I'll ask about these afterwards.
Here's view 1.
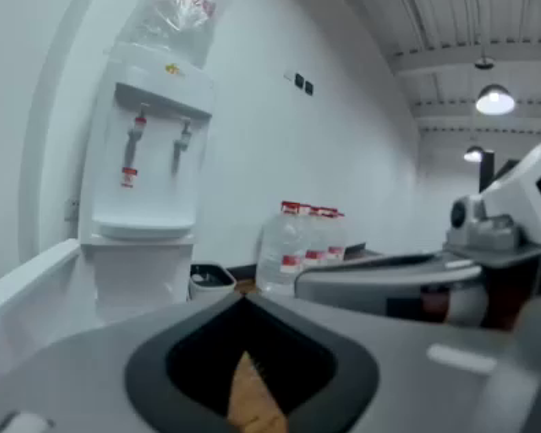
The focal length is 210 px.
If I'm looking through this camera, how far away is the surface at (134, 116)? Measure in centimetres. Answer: 34.3 cm.
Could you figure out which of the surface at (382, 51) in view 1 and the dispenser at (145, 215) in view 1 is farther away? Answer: The surface at (382, 51) in view 1.
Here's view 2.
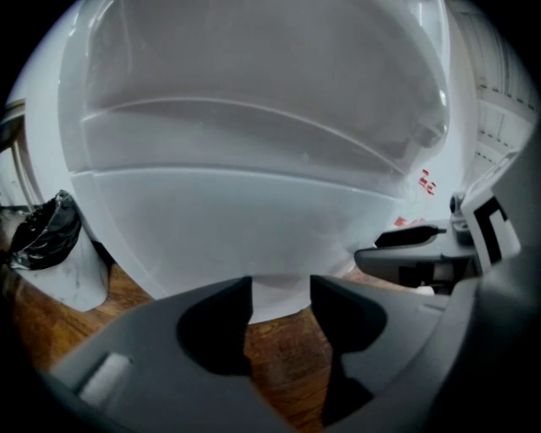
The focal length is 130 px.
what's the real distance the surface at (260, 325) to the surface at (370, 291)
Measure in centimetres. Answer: 33.5 cm.
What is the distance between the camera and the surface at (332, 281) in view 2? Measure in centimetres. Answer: 7.6 cm.
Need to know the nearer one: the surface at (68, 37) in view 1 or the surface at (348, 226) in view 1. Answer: The surface at (68, 37) in view 1.
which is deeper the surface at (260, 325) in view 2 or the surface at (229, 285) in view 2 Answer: The surface at (260, 325) in view 2.
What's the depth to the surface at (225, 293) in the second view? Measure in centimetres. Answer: 6.3 cm.
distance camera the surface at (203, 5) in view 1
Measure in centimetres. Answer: 37.9 cm.
